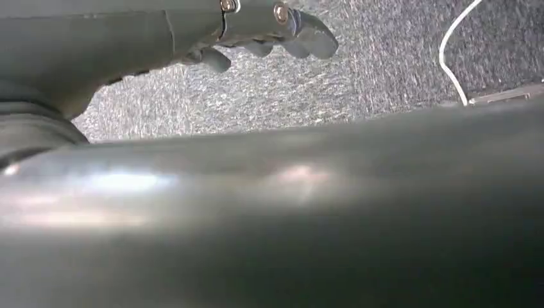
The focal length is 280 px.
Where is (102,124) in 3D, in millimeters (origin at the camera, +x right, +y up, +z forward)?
(-504, 91, 790)

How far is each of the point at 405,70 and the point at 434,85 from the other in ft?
0.18

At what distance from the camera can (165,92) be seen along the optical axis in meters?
0.70

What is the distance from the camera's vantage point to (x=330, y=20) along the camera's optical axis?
1.769ft

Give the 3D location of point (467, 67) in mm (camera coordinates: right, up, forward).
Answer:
(320, 149, 456)

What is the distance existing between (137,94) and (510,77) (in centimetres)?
81.2

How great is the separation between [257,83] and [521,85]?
0.46 m

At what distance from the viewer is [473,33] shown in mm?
458

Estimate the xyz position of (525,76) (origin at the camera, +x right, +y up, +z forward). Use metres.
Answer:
(0.389, 0.124, 0.425)

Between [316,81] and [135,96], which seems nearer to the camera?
[316,81]

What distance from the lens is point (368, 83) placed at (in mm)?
508

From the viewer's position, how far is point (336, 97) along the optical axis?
52.8cm

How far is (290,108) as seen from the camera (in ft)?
1.84

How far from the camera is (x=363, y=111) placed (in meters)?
0.51

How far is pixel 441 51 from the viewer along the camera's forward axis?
453 mm

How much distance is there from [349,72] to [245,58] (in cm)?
23.3

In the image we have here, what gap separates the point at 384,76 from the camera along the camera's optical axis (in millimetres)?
499

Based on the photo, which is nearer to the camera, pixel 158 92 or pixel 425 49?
pixel 425 49

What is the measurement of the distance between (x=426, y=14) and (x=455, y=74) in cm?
11.8

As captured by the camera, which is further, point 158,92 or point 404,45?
point 158,92

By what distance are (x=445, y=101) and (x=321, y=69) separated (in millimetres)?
227
